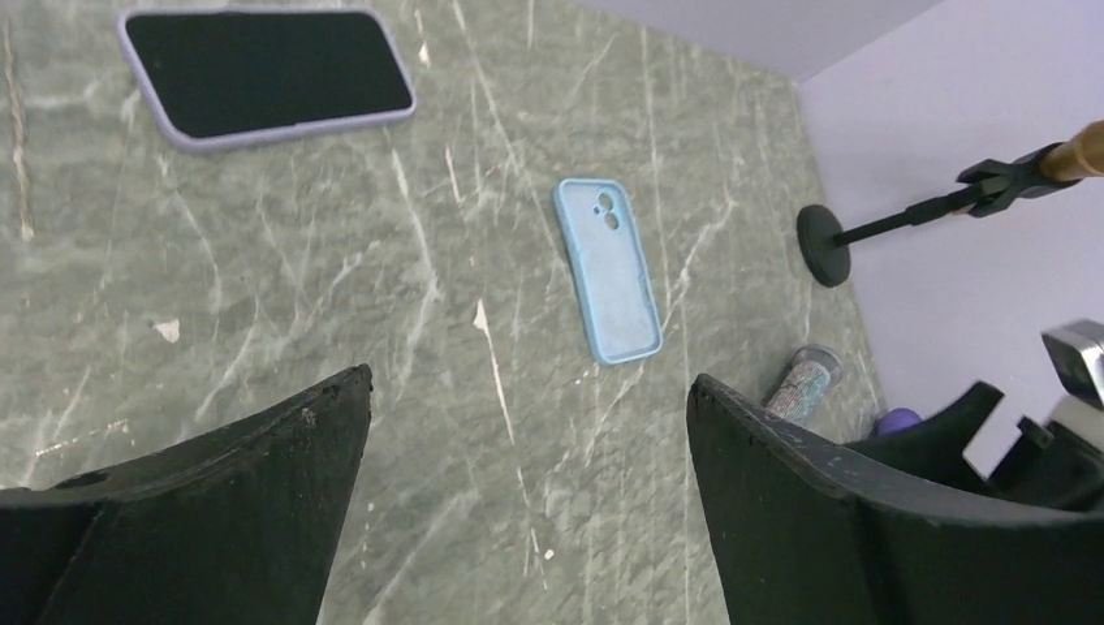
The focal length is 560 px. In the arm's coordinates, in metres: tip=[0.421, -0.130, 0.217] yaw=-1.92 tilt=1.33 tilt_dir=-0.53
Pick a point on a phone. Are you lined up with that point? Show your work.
Phone: at (262, 74)
Spot straight below the gripper: (313, 456)
Gap right in the picture ≈ -0.069 m
Gap up in the picture ≈ 0.202 m
Picture right, in the arm's axes = (cos(yaw), sin(yaw)) = (cos(-1.92), sin(-1.92)) = (-0.342, -0.940)
Picture up, in the arm's axes = (-sin(yaw), cos(yaw)) = (0.940, -0.342)
Move = gap right × picture right + gap up × picture up = -0.069 × (-0.342, -0.940) + 0.202 × (0.940, -0.342) = (0.213, -0.004) m
Target = tip + move = (0.421, -0.130) + (0.213, -0.004) = (0.634, -0.134) m
Length of the move = √(0.213² + (-0.004)²) = 0.213 m
Lined up (within 0.02 m)? 0.213 ≥ 0.02, so no
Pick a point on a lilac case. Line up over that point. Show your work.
Lilac case: at (270, 136)
Spot straight below the gripper: (313, 456)
Gap right in the picture ≈ -0.058 m
Gap up in the picture ≈ 0.167 m
Picture right, in the arm's axes = (cos(yaw), sin(yaw)) = (cos(-1.92), sin(-1.92)) = (-0.342, -0.940)
Picture up, in the arm's axes = (-sin(yaw), cos(yaw)) = (0.940, -0.342)
Move = gap right × picture right + gap up × picture up = -0.058 × (-0.342, -0.940) + 0.167 × (0.940, -0.342) = (0.177, -0.003) m
Target = tip + move = (0.421, -0.130) + (0.177, -0.003) = (0.598, -0.133) m
Length of the move = √(0.177² + (-0.003)²) = 0.177 m
Lined up to begin with (within 0.02 m)? 0.177 ≥ 0.02, so no
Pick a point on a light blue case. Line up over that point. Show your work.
Light blue case: at (591, 201)
Spot straight below the gripper: (313, 456)
Gap right in the picture ≈ 0.185 m
Gap up in the picture ≈ 0.226 m
Picture right, in the arm's axes = (cos(yaw), sin(yaw)) = (cos(-1.92), sin(-1.92)) = (-0.342, -0.940)
Picture up, in the arm's axes = (-sin(yaw), cos(yaw)) = (0.940, -0.342)
Move = gap right × picture right + gap up × picture up = 0.185 × (-0.342, -0.940) + 0.226 × (0.940, -0.342) = (0.149, -0.251) m
Target = tip + move = (0.421, -0.130) + (0.149, -0.251) = (0.570, -0.381) m
Length of the move = √(0.149² + (-0.251)²) = 0.292 m
Lined up to begin with (within 0.02 m)? 0.292 ≥ 0.02, so no
